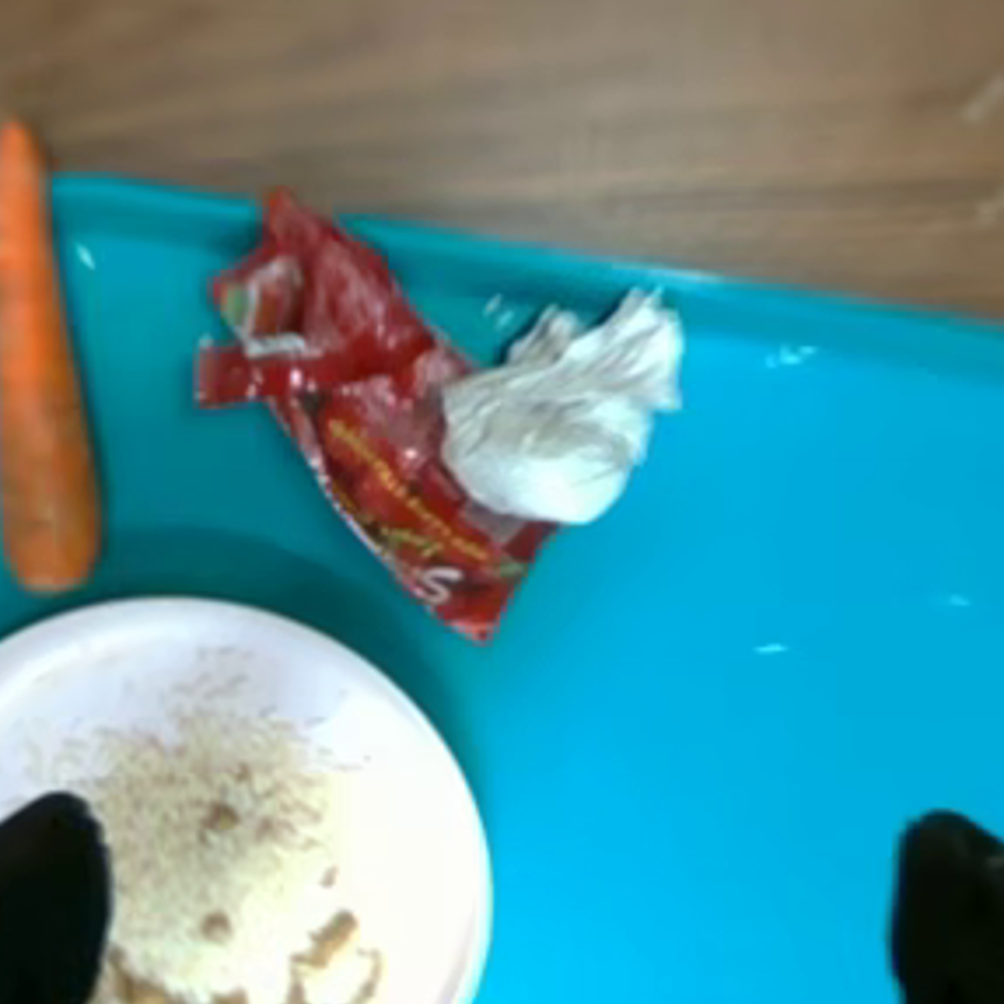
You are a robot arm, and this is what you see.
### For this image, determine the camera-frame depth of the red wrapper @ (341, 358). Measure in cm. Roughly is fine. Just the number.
32

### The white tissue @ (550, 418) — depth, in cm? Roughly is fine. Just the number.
32

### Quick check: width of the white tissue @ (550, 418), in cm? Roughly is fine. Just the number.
5

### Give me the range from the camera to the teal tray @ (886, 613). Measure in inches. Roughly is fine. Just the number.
15

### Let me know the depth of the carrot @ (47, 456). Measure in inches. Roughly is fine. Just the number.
12

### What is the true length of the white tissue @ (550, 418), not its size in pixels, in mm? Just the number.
78

